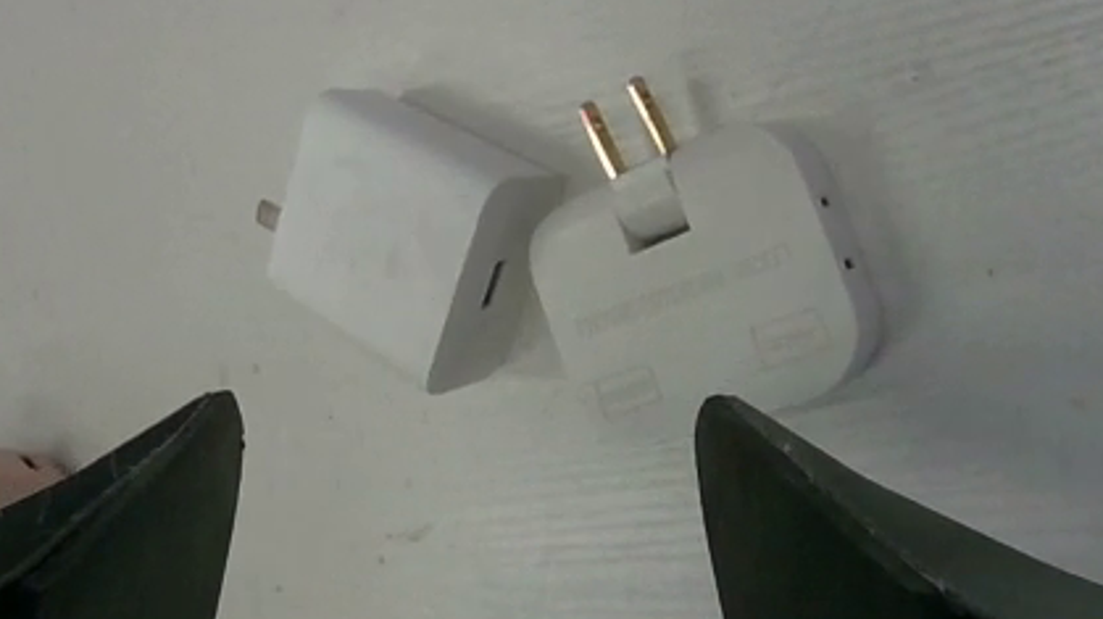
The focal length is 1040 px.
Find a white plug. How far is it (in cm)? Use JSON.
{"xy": [704, 277], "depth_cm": 20.6}
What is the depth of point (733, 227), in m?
0.201
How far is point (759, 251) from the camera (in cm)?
19.9
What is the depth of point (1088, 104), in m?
0.178
